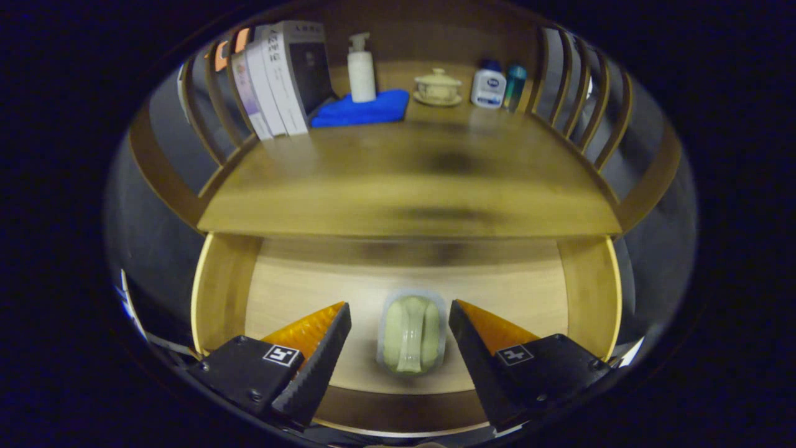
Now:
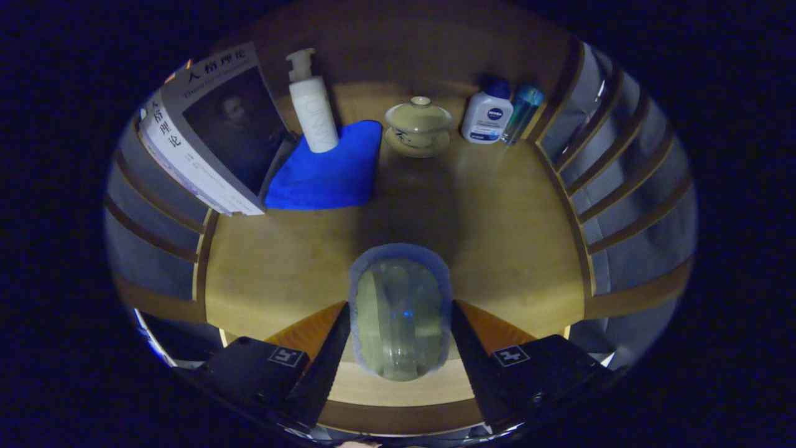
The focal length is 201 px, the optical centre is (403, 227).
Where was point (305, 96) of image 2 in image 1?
[359, 62]
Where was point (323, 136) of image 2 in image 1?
[366, 90]
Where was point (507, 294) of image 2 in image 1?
[531, 180]
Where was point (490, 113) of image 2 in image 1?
[489, 82]
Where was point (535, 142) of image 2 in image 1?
[531, 111]
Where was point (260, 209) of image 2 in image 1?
[306, 127]
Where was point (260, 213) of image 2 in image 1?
[304, 131]
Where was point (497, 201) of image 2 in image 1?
[504, 131]
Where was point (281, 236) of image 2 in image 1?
[320, 140]
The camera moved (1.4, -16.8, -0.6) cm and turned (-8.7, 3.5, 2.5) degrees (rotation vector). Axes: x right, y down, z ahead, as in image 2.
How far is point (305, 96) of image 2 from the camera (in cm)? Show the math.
In image 1: (359, 62)
Lens distortion: too large to triangulate
Estimated depth ≈ 15.4 cm
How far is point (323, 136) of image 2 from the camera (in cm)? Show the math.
In image 1: (366, 90)
Lens distortion: too large to triangulate
Estimated depth ≈ 21.8 cm
